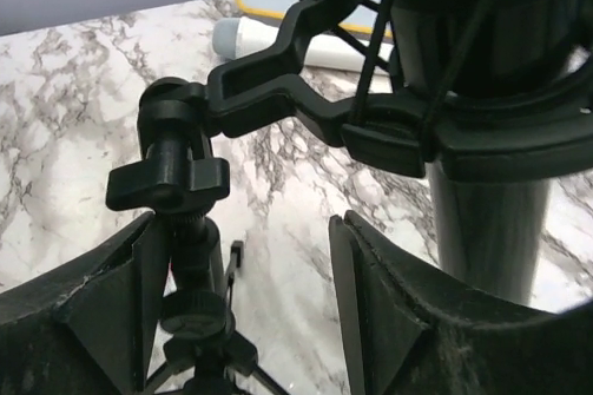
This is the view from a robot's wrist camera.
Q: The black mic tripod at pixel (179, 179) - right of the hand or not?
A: no
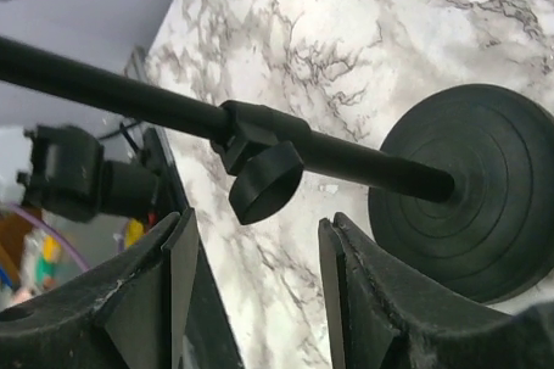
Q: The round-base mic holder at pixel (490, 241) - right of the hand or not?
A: yes
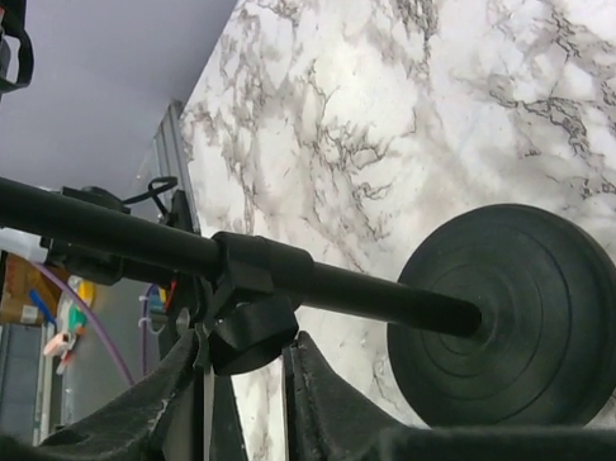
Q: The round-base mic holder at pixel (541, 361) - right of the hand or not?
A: yes
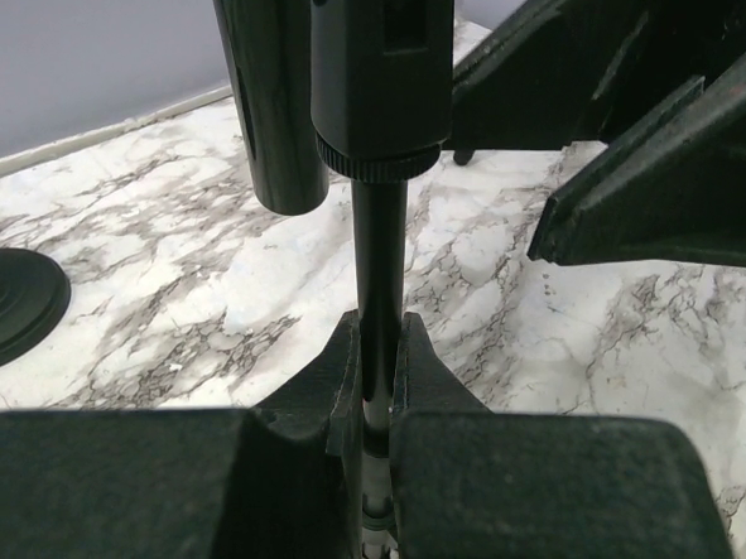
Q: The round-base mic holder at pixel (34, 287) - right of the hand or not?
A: no
